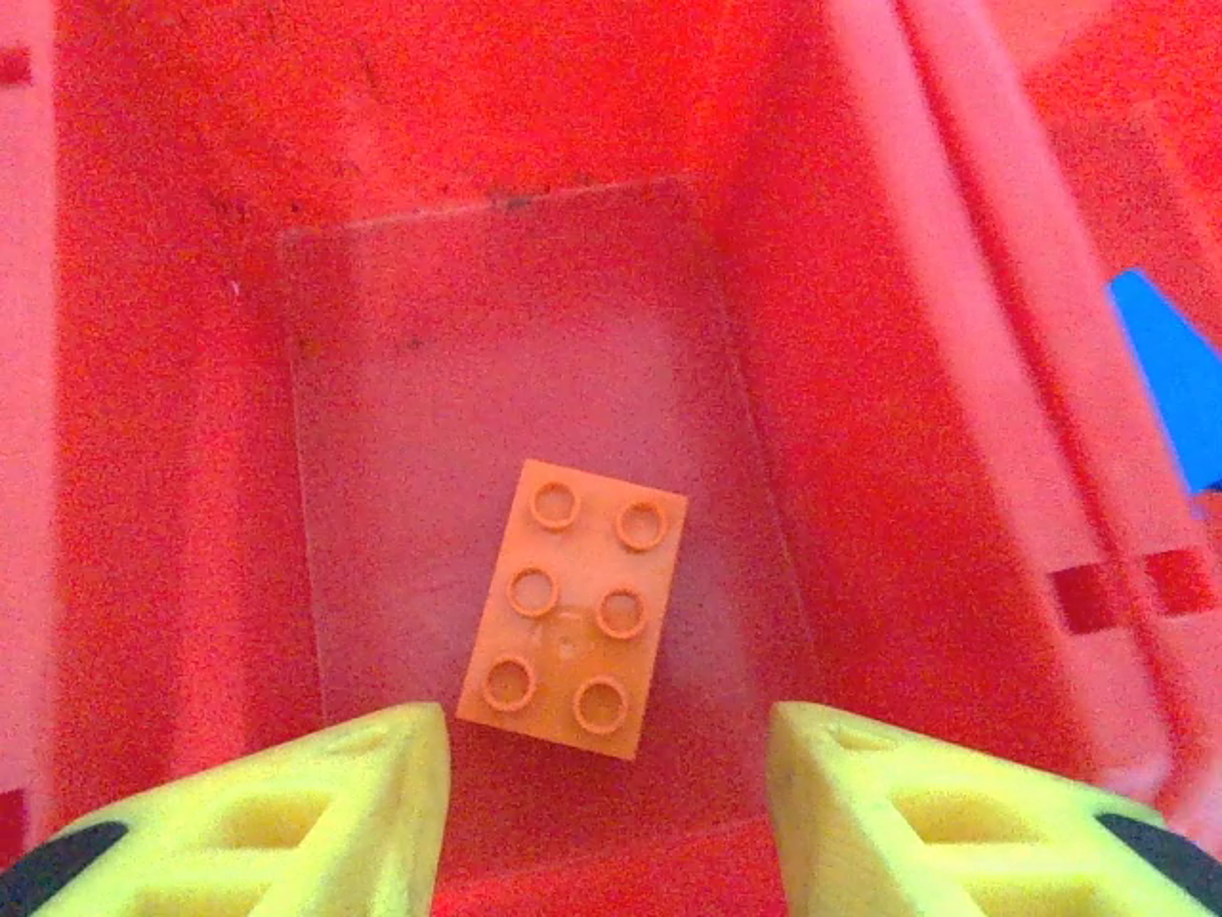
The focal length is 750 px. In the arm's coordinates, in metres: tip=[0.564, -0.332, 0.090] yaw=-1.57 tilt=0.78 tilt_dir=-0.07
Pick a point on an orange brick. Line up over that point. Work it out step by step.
Orange brick: at (575, 610)
Going straight down, the gripper lands at: (592, 737)
Gap right in the image ≈ -0.003 m
Gap up in the image ≈ 0.021 m
Image right, in the arm's axes = (cos(yaw), sin(yaw)) = (cos(-1.57), sin(-1.57)) = (0.001, -1.000)
Image up, in the arm's axes = (-sin(yaw), cos(yaw)) = (1.000, 0.001)
Move = gap right · image right + gap up · image up = -0.003 · (0.001, -1.000) + 0.021 · (1.000, 0.001) = (0.021, 0.003) m
New position = tip + move = (0.564, -0.332) + (0.021, 0.003) = (0.585, -0.329) m
Length of the move = √(0.021² + 0.003²) = 0.021 m
Lined up before moving (within 0.02 m)? 0.021 ≥ 0.02, so no
